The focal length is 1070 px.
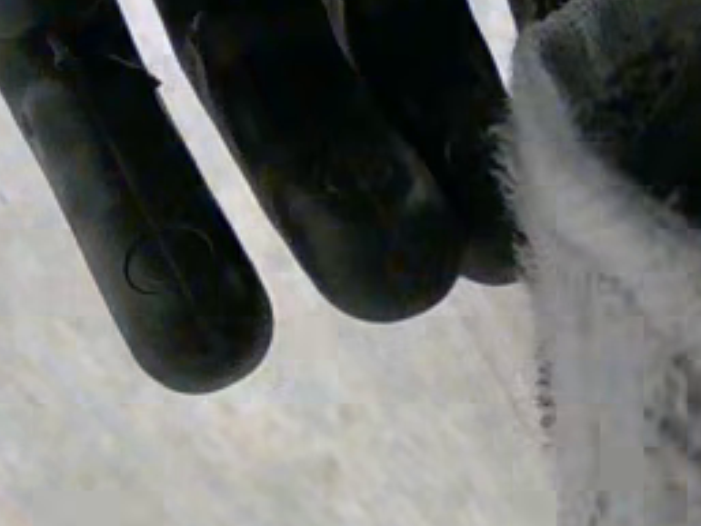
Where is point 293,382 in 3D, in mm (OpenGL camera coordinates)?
(-34, -75, -673)

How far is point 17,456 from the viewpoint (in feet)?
2.113

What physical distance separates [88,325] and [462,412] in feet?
0.765

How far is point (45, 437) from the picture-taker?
649mm

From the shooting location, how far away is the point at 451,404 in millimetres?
678

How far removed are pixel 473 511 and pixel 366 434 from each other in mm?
82

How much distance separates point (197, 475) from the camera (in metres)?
0.650

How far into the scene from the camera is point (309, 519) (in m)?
0.646

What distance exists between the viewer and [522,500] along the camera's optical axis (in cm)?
66.2

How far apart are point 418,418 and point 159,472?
0.522ft

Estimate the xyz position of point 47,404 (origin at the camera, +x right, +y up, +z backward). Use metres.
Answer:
(-0.175, -0.085, -0.655)

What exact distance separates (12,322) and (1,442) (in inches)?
2.83

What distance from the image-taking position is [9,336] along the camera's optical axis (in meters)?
0.666

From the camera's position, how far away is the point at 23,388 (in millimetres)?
657

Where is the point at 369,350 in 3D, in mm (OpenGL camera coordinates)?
(13, -56, -684)

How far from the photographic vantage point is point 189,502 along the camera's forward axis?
644mm
